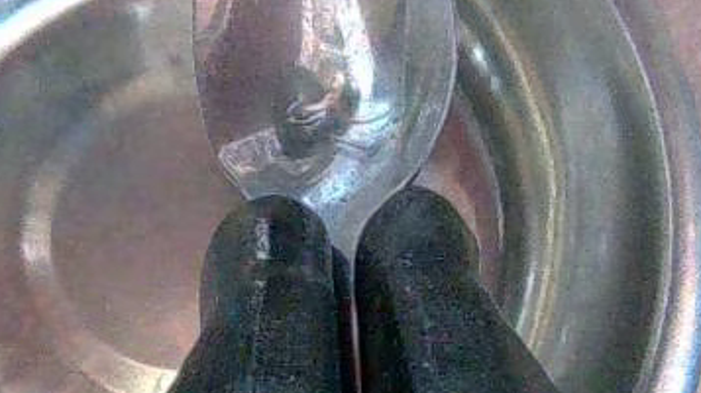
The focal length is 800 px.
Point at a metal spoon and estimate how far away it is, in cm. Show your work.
Position in the image: (324, 4)
Opposite edges: (196, 15), (455, 26)
Span in pixels = √((455 - 196)² + (26 - 15)²) = 259 px
Real span ≈ 4.1 cm
Depth = focal length · real span / span in pixels = 800 · 4.1 / 259 = 12.7 cm
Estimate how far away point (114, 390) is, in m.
0.139
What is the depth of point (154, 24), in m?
0.159
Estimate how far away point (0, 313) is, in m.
0.145
